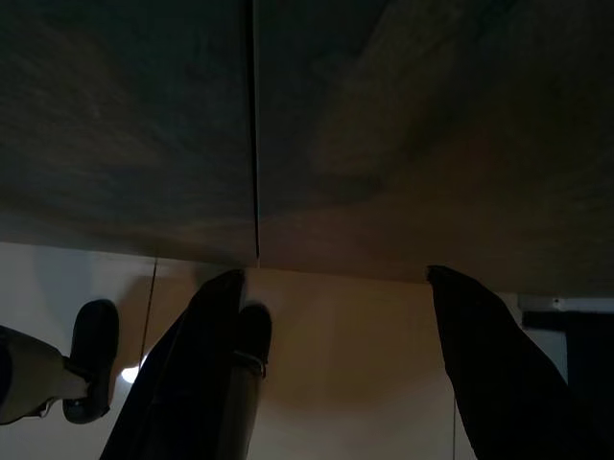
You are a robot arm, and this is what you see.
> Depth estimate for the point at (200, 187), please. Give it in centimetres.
about 19.5 cm
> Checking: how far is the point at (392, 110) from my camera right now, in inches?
about 4.2 in
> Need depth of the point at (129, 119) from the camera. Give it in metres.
about 0.127 m
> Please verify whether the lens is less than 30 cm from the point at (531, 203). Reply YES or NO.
YES
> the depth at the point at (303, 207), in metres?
about 0.218 m
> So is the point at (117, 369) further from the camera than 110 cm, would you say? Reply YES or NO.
NO
